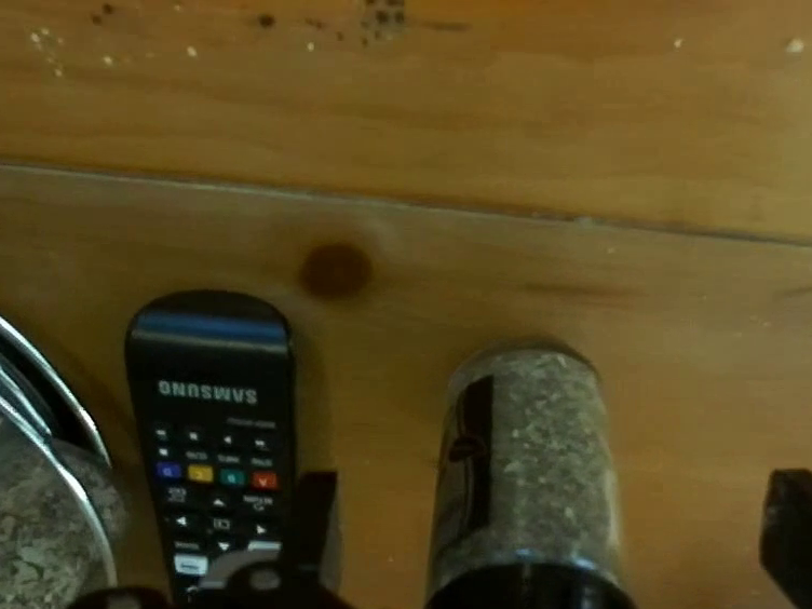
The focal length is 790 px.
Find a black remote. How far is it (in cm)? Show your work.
Position in the image: (212, 433)
Edges: (141, 451), (295, 425)
Size in pixels = √((295 - 141)² + (451 - 425)²) = 156 px
True size ≈ 4.4 cm
Distance from the camera = focal length × true size / size in pixels = 790 × 4.4 / 156 = 22.3 cm
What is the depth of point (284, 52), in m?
0.165
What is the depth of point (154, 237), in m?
0.195
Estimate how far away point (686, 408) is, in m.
0.212
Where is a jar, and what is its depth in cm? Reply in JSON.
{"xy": [539, 463], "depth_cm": 16.6}
